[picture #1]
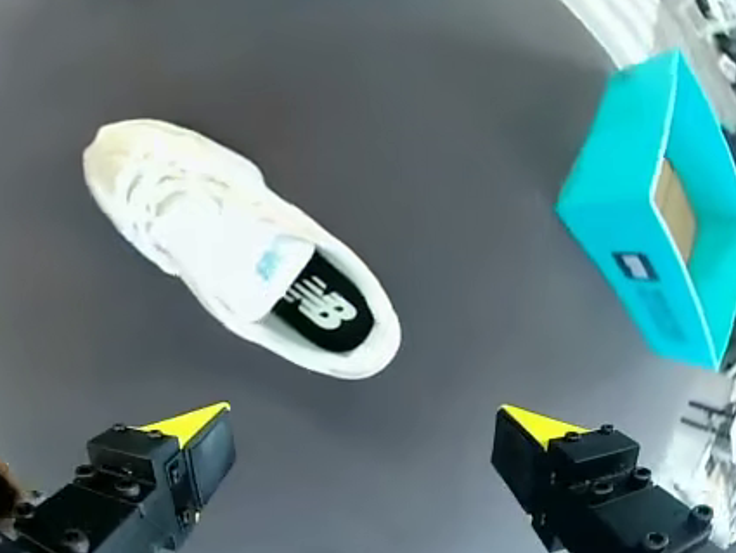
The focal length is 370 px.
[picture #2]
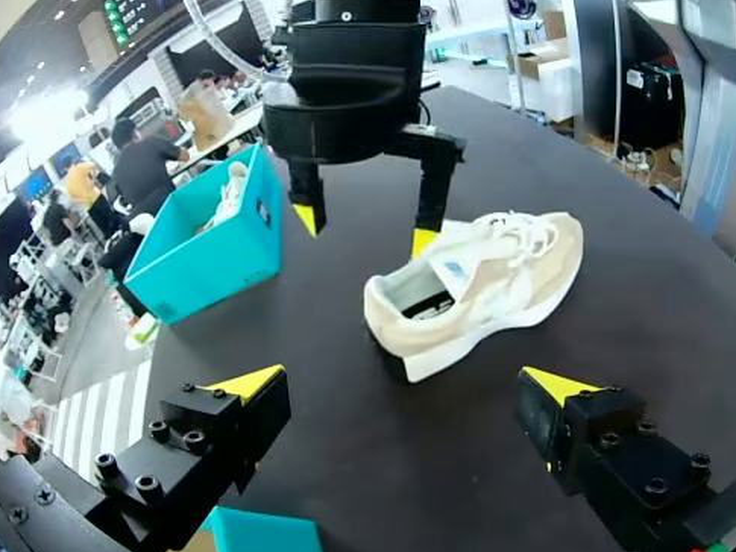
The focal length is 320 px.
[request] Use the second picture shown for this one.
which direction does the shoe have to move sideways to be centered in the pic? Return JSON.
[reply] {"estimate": "left"}
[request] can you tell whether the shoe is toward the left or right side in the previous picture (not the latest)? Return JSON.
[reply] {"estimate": "left"}
